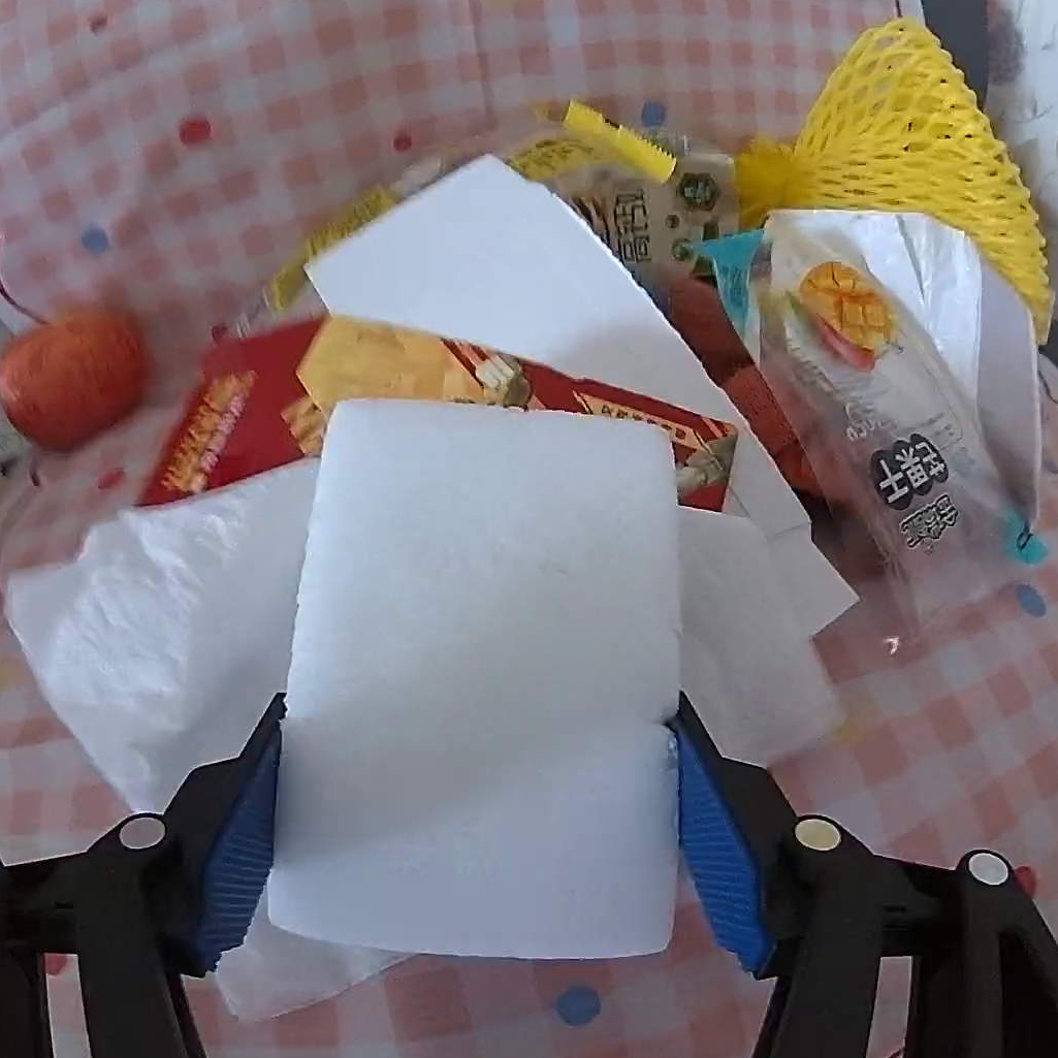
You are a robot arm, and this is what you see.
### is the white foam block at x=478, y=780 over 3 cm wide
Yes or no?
Yes.

